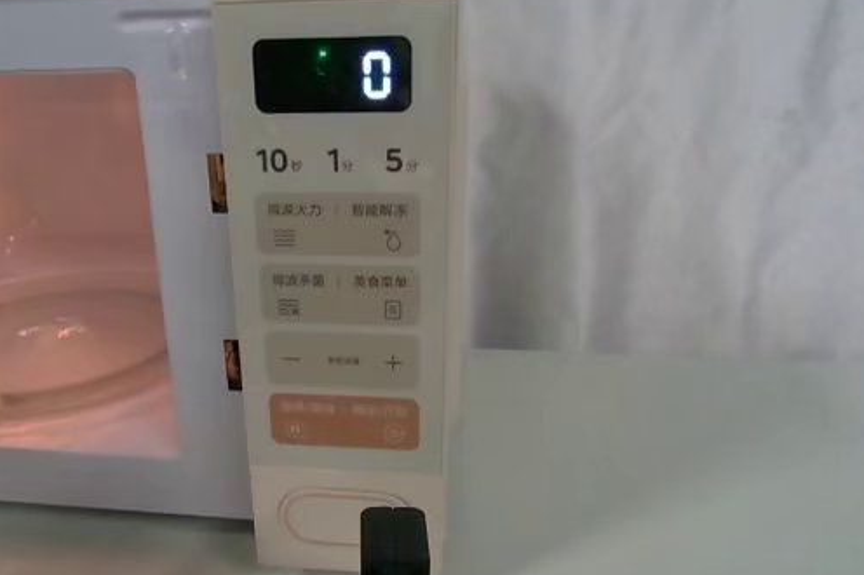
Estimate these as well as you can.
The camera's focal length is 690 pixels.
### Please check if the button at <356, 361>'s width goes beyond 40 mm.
Nope.

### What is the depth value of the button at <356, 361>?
~25.9 cm.

